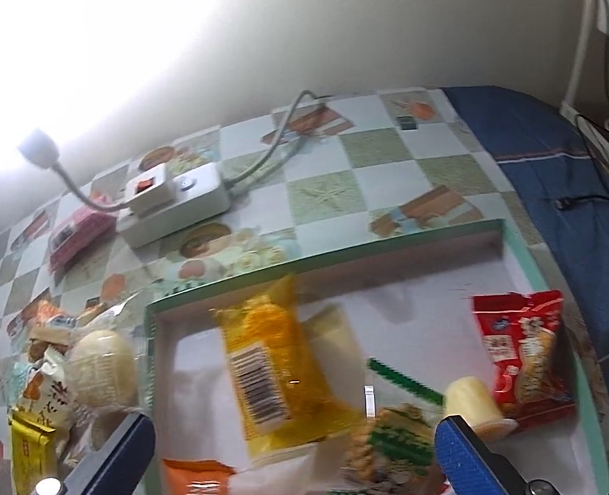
- What distance is the spot at pixel 361,100 from the camera at in mm? Use a full sentence.
- The spot at pixel 361,100 has a depth from the camera of 391 mm.
- Locate the jelly cup and estimate the distance from the camera (mm).
- 469,402, 160 mm
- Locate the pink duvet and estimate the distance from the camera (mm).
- This photo doesn't show any pink duvet.
- Locate a green-striped pack with one point.
- 394,441
- At which pixel can you see the tray, and how far away, in mm?
- 161,424, 201 mm
- At which pixel can you see an orange-yellow pack, and how far away, in mm?
- 272,364, 180 mm
